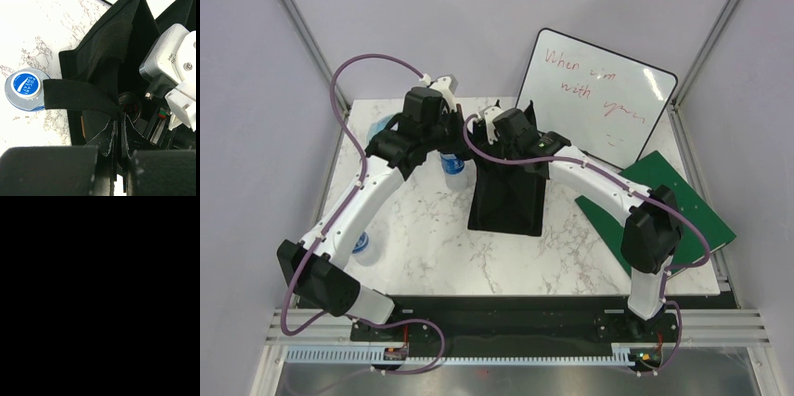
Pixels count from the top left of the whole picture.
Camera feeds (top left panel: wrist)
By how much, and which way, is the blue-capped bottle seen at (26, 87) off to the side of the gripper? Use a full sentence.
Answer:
In the left-right direction, the blue-capped bottle seen at (26, 87) is displaced from the claw by 0.106 meters to the left.
